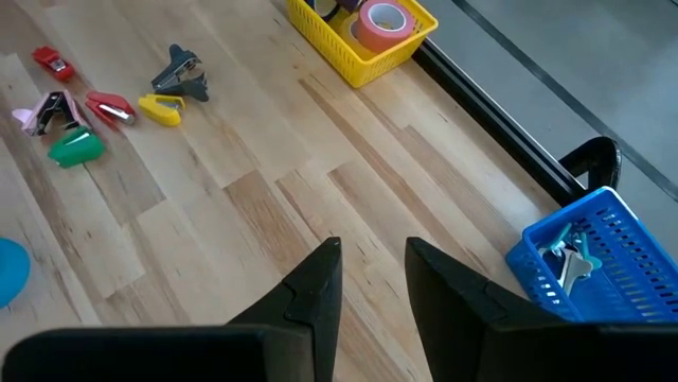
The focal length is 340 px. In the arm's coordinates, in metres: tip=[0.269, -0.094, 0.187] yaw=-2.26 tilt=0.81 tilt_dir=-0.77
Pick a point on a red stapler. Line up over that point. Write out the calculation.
Red stapler: pixel (48, 57)
Going straight down, the gripper lands at: (337, 315)
Gap right in the picture ≈ -0.290 m
Gap up in the picture ≈ 0.228 m
Picture right, in the arm's axes = (cos(yaw), sin(yaw)) = (cos(-2.26), sin(-2.26)) = (-0.636, -0.772)
Picture up, in the arm's axes = (-sin(yaw), cos(yaw)) = (0.772, -0.636)
Move = gap right × picture right + gap up × picture up = -0.290 × (-0.636, -0.772) + 0.228 × (0.772, -0.636) = (0.360, 0.079) m
New position = tip + move = (0.269, -0.094) + (0.360, 0.079) = (0.629, -0.015) m
Length of the move = √(0.360² + 0.079²) = 0.369 m
Lined up to begin with (within 0.02 m)? 0.369 ≥ 0.02, so no
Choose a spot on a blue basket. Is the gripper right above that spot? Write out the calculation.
Blue basket: pixel (627, 293)
Going straight down, the gripper lands at: (337, 315)
Gap right in the picture ≈ 0.277 m
Gap up in the picture ≈ 0.024 m
Picture right, in the arm's axes = (cos(yaw), sin(yaw)) = (cos(-2.26), sin(-2.26)) = (-0.636, -0.772)
Picture up, in the arm's axes = (-sin(yaw), cos(yaw)) = (0.772, -0.636)
Move = gap right × picture right + gap up × picture up = 0.277 × (-0.636, -0.772) + 0.024 × (0.772, -0.636) = (-0.158, -0.229) m
New position = tip + move = (0.269, -0.094) + (-0.158, -0.229) = (0.111, -0.323) m
Length of the move = √((-0.158)² + (-0.229)²) = 0.278 m
Lined up (within 0.02 m)? 0.278 ≥ 0.02, so no
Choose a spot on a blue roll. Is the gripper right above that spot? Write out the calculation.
Blue roll: pixel (15, 260)
Going straight down, the gripper lands at: (337, 315)
Gap right in the picture ≈ -0.251 m
Gap up in the picture ≈ 0.033 m
Picture right, in the arm's axes = (cos(yaw), sin(yaw)) = (cos(-2.26), sin(-2.26)) = (-0.636, -0.772)
Picture up, in the arm's axes = (-sin(yaw), cos(yaw)) = (0.772, -0.636)
Move = gap right × picture right + gap up × picture up = -0.251 × (-0.636, -0.772) + 0.033 × (0.772, -0.636) = (0.185, 0.173) m
New position = tip + move = (0.269, -0.094) + (0.185, 0.173) = (0.454, 0.079) m
Length of the move = √(0.185² + 0.173²) = 0.253 m
Lined up (within 0.02 m)? 0.253 ≥ 0.02, so no
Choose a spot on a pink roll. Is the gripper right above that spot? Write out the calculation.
Pink roll: pixel (385, 25)
Going straight down, the gripper lands at: (337, 315)
Gap right in the picture ≈ 0.043 m
Gap up in the picture ≈ 0.292 m
Picture right, in the arm's axes = (cos(yaw), sin(yaw)) = (cos(-2.26), sin(-2.26)) = (-0.636, -0.772)
Picture up, in the arm's axes = (-sin(yaw), cos(yaw)) = (0.772, -0.636)
Move = gap right × picture right + gap up × picture up = 0.043 × (-0.636, -0.772) + 0.292 × (0.772, -0.636) = (0.198, -0.219) m
New position = tip + move = (0.269, -0.094) + (0.198, -0.219) = (0.467, -0.313) m
Length of the move = √(0.198² + (-0.219)²) = 0.295 m
Lined up (within 0.02 m)? 0.295 ≥ 0.02, so no
